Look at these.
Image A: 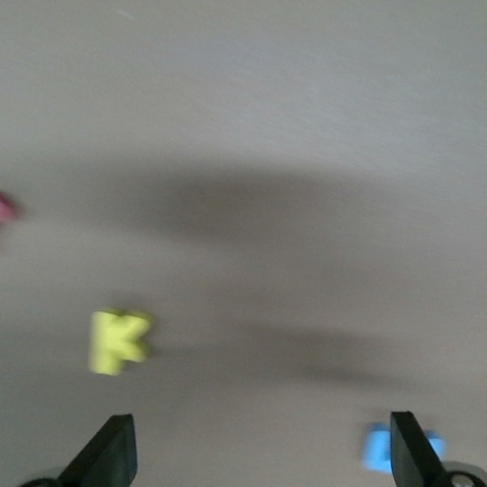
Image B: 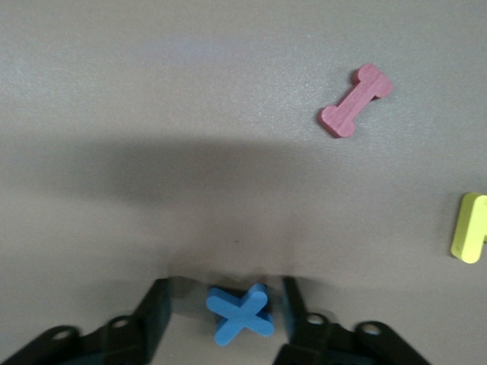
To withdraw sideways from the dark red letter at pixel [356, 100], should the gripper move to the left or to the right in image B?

Left

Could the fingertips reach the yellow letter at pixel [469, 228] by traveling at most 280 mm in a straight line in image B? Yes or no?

Yes

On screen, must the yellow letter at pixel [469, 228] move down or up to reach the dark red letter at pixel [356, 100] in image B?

Up

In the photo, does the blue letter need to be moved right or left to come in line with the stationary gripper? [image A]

Left

